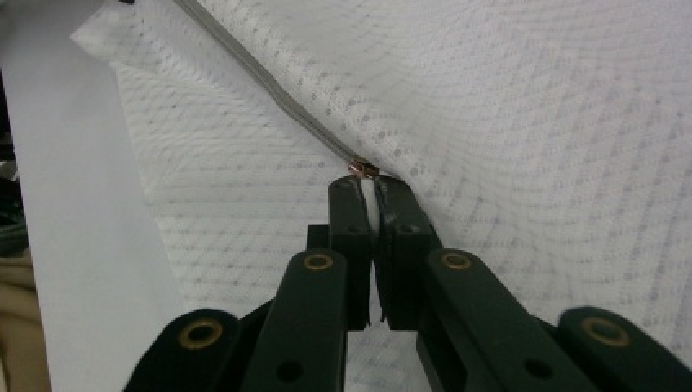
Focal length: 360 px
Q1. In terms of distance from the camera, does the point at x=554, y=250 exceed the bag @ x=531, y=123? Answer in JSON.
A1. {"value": false}

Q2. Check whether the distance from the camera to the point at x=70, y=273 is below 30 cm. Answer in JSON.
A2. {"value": true}

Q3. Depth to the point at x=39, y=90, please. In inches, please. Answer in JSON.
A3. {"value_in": 9}

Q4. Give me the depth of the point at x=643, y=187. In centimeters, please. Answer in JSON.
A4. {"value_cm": 12}

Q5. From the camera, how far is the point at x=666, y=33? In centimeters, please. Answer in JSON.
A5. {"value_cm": 13}

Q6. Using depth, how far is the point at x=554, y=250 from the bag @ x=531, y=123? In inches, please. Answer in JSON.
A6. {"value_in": 2}

